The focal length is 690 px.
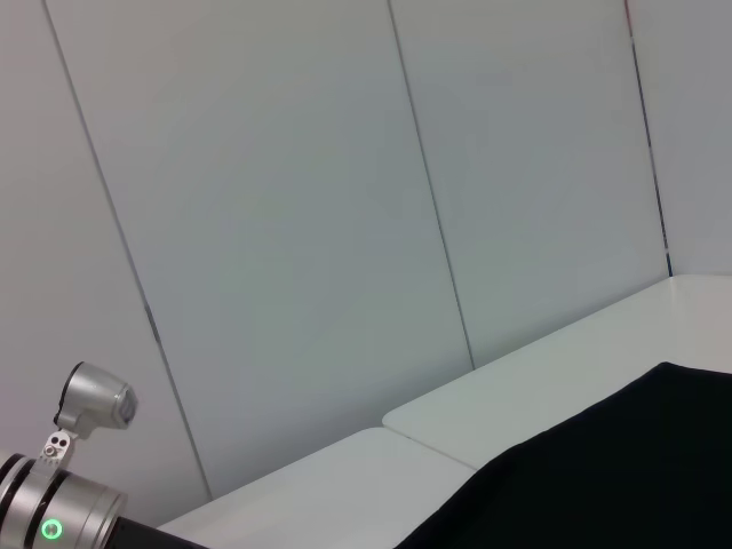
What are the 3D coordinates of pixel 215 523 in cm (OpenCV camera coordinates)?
(-16.1, 25.3, 71.7)

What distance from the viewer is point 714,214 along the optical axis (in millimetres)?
992

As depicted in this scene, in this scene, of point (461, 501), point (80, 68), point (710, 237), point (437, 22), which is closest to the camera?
point (461, 501)

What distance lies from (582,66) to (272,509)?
711 mm

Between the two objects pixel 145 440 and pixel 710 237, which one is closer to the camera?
pixel 145 440

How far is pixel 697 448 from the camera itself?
2.001ft

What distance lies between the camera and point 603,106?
99.7 cm

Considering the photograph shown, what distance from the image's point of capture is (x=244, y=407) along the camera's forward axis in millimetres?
850

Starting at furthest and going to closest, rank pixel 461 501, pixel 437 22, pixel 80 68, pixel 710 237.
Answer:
pixel 710 237 → pixel 437 22 → pixel 80 68 → pixel 461 501

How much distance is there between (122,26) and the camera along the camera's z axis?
0.74m

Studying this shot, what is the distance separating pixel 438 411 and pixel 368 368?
11.7cm

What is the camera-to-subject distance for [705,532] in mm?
506

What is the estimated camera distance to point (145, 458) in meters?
0.81

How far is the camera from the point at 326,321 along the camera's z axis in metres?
0.88

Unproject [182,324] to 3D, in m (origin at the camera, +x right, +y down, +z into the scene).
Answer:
(-0.222, 0.055, 0.809)

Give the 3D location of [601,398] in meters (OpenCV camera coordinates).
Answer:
(0.248, 0.132, 0.759)

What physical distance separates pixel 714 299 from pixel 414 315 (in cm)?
41.1

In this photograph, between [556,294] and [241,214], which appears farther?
[556,294]

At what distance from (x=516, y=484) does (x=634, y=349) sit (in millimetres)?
322

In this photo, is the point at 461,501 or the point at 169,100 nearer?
the point at 461,501

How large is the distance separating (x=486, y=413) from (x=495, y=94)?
42.3 centimetres

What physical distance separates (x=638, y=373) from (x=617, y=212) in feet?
1.06

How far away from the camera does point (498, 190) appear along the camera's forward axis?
0.95 m
